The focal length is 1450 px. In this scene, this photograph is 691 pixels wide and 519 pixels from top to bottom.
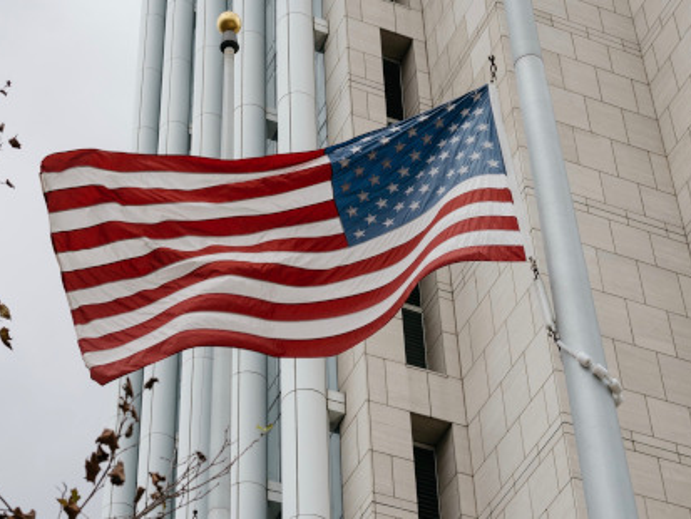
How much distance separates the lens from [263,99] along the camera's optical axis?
1257 inches

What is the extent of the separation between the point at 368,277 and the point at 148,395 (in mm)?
18236

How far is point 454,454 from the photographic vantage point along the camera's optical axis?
24966mm

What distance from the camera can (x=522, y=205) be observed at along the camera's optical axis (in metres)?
12.1

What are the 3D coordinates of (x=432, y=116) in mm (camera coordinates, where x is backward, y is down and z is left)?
(-13229, -1303, -792)

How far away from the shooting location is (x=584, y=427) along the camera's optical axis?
1002 cm

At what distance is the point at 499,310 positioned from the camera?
24.9m

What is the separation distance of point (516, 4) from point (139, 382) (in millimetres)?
21353

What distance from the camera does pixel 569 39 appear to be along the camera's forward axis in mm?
28128

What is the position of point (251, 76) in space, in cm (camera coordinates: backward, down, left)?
(-3214, -407, 208)

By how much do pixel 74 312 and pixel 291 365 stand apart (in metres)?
13.2

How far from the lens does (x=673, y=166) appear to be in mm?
26562

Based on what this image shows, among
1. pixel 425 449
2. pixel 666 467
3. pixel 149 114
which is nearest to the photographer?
pixel 666 467

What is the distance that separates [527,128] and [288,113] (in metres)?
18.1

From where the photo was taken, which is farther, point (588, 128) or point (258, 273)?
point (588, 128)

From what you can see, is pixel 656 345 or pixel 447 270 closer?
pixel 656 345

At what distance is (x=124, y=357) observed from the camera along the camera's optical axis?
40.3 feet

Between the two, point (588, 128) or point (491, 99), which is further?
point (588, 128)

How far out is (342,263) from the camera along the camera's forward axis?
42.3 ft

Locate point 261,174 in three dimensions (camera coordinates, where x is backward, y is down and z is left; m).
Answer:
(-13.17, -0.77, 0.76)

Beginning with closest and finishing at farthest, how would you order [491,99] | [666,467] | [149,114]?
[491,99] → [666,467] → [149,114]

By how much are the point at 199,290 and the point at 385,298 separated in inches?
64.6

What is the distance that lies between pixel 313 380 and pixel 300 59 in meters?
8.42
